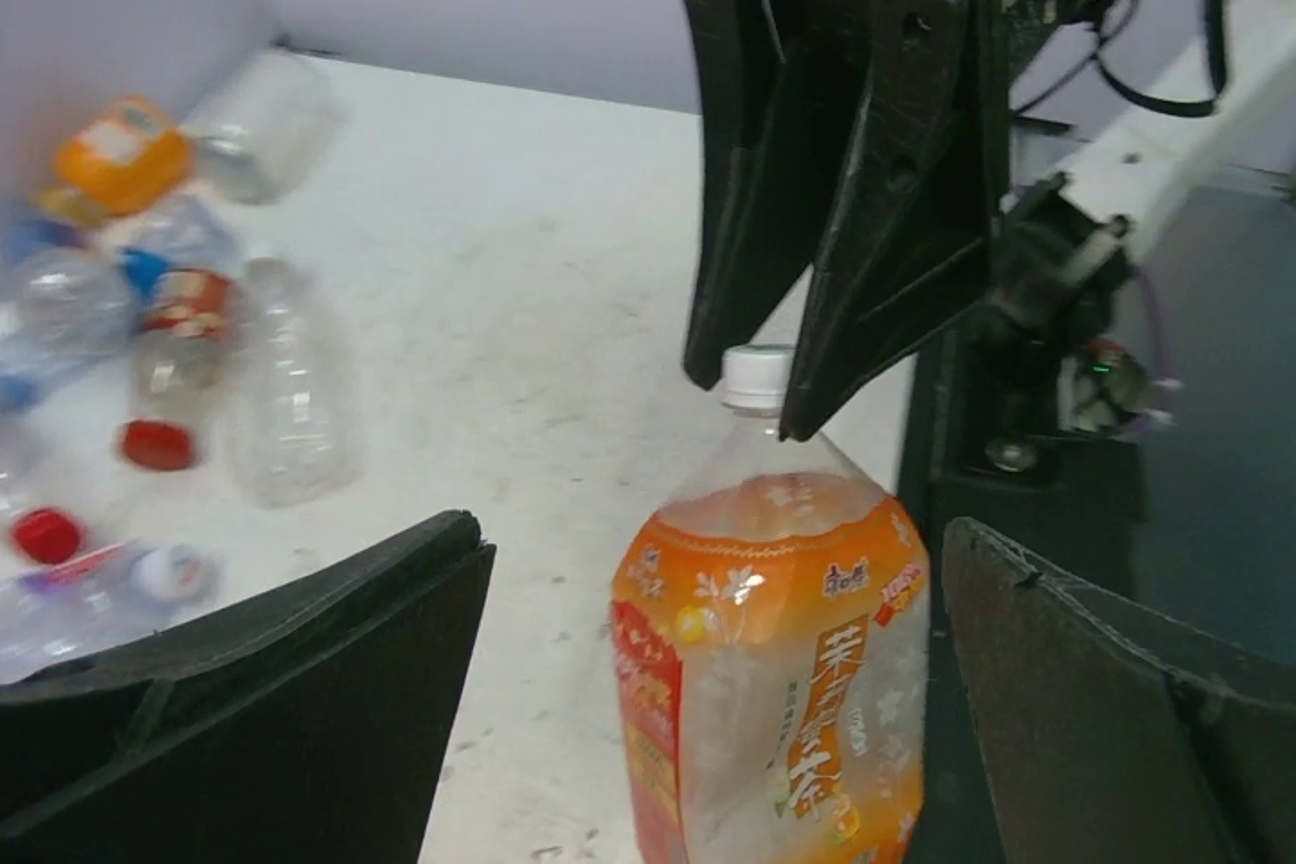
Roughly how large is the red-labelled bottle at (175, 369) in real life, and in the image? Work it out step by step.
Real size ≈ 14.5 cm
Opposite edges: (151, 469), (200, 270)
Size in the image = √((200 − 151)² + (469 − 270)²) = 205 px
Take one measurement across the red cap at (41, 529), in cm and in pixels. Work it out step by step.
Real size ≈ 3.4 cm
Opposite edges: (25, 513), (69, 557)
Size in the image = √((69 − 25)² + (557 − 513)²) = 62 px
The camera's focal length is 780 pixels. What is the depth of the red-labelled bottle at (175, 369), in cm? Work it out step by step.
Depth = focal length × real size / size in the image = 780 × 14.5 / 205 = 55.2 cm
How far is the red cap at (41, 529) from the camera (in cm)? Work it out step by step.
Depth = focal length × real size / size in the image = 780 × 3.4 / 62 = 42.8 cm
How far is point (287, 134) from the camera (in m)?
0.671
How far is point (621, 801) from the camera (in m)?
0.414
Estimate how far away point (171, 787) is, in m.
0.068
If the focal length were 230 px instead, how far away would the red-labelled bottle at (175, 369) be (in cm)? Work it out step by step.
Depth = focal length × real size / size in the image = 230 × 14.5 / 205 = 16.3 cm
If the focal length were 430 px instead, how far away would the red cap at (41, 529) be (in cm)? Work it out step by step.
Depth = focal length × real size / size in the image = 430 × 3.4 / 62 = 23.6 cm
